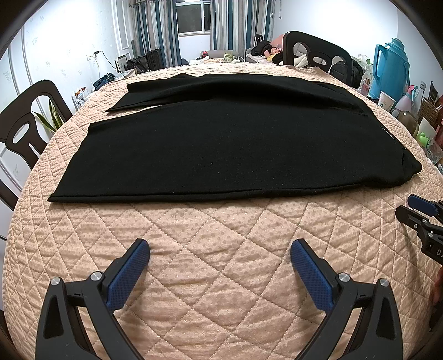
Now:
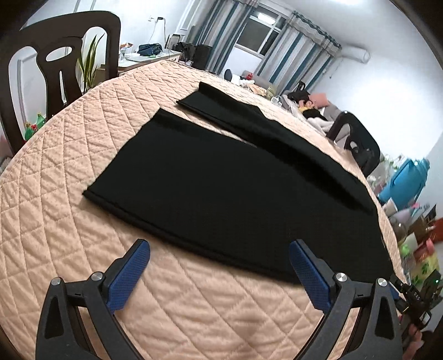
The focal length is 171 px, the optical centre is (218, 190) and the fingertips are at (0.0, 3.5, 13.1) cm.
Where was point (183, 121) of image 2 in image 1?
[107, 121]
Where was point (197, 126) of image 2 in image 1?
[120, 118]
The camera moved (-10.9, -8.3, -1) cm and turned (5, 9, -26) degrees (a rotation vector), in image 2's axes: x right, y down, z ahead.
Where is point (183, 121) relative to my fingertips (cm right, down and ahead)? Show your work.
Same point in image 1: (107, 121)
Lens distortion: too large to triangulate
Depth by eye ~ 22.0 cm
Right of the camera ~ -4.9 cm
Down from the camera ~ -9.5 cm
Offset = (right, down, depth) - fingertips = (-4.9, -9.5, 22.0) - (0.0, 3.5, 13.1) = (-4.9, -13.0, 8.9) cm
If I closed now, would that point be between the fingertips? no
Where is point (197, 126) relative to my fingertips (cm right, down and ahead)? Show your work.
Same point in image 1: (120, 118)
Lens distortion: too large to triangulate
Depth by eye ~ 22.5 cm
Right of the camera ~ -3.0 cm
Down from the camera ~ -8.9 cm
Offset = (right, down, depth) - fingertips = (-3.0, -8.9, 22.5) - (0.0, 3.5, 13.1) = (-3.0, -12.4, 9.4) cm
If I closed now, would that point be between the fingertips? no
